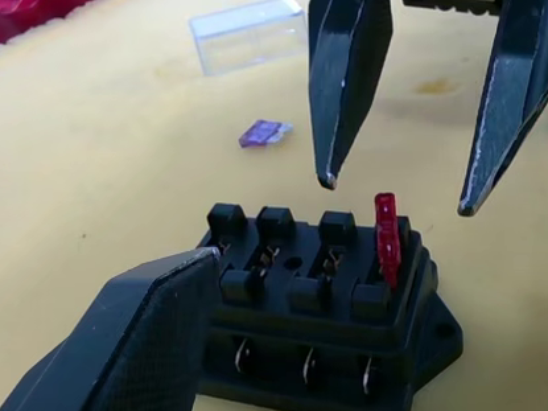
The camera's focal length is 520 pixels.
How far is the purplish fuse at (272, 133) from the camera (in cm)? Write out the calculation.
Actual span ≈ 2.1 cm
Opposite edges: (244, 133), (288, 133)
Span in pixels = 288 - 244 = 44 px
Depth = focal length · actual span / span in pixels = 520 · 2.1 / 44 = 24.8 cm
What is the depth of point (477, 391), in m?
0.130
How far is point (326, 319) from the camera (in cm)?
12.4
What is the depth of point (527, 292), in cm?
15.0
